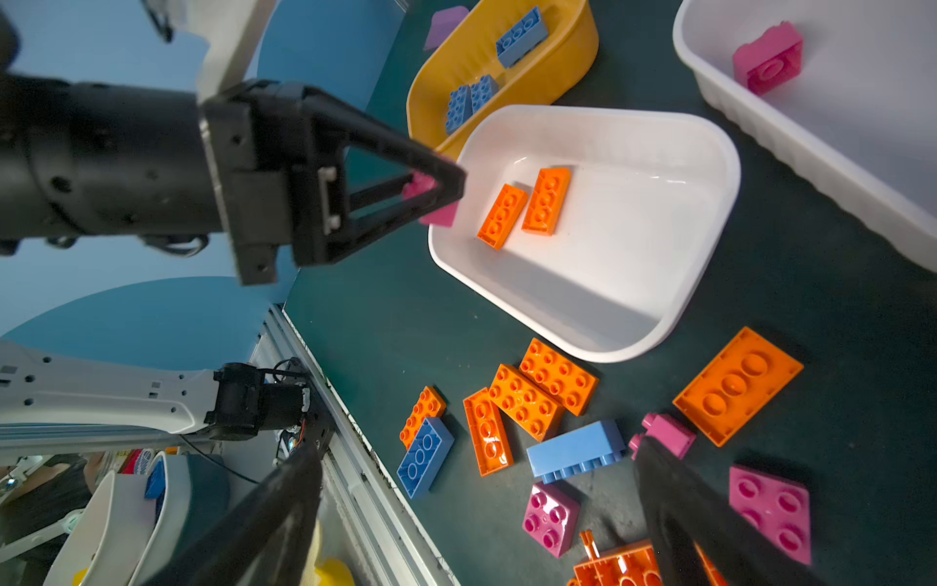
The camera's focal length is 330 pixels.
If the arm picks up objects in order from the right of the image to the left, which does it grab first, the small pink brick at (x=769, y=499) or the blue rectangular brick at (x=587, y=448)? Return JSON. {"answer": "the small pink brick"}
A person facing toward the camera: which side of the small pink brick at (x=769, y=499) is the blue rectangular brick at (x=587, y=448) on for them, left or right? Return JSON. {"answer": "right"}
